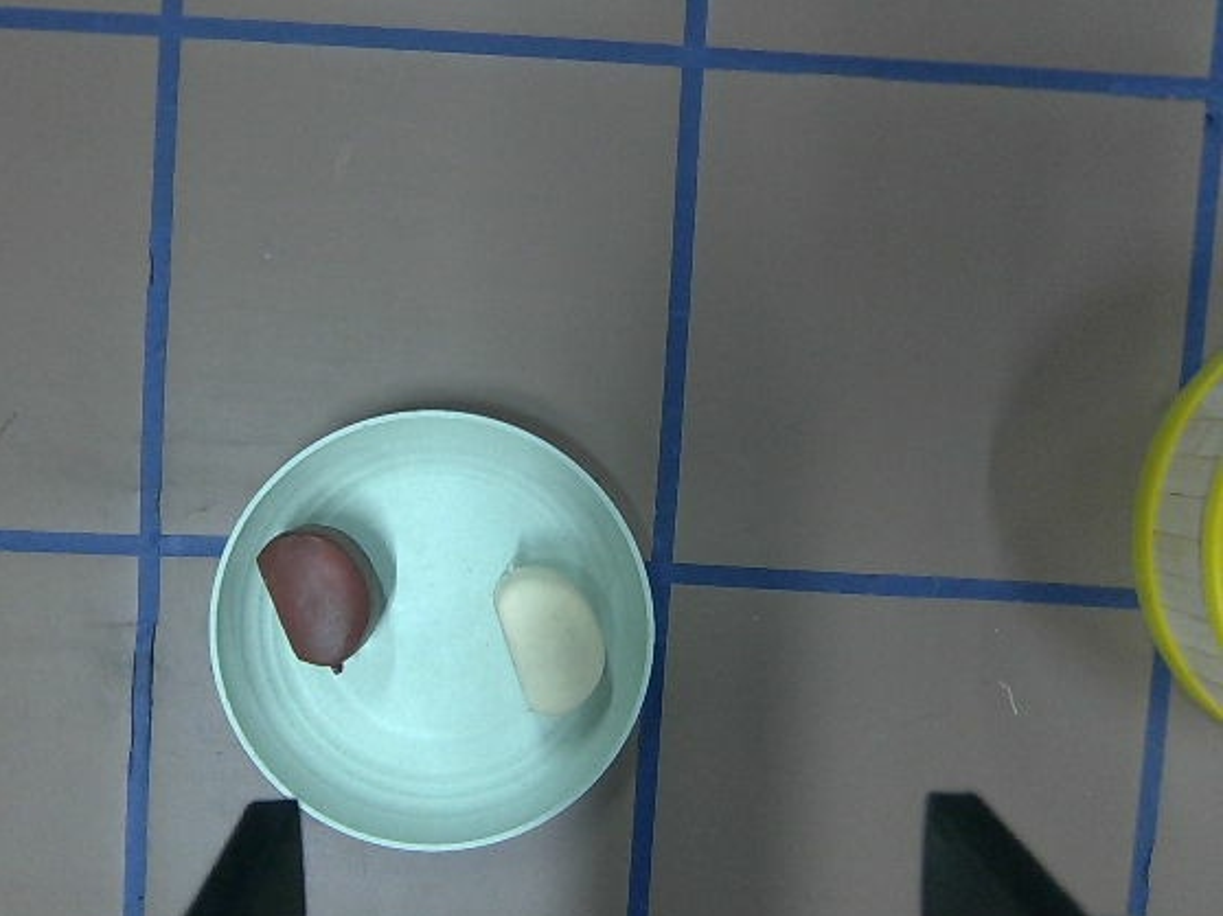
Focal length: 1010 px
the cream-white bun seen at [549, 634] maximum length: 67 mm
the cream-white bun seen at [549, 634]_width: 42 mm
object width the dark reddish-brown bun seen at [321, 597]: 45 mm
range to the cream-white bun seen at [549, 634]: 450 mm
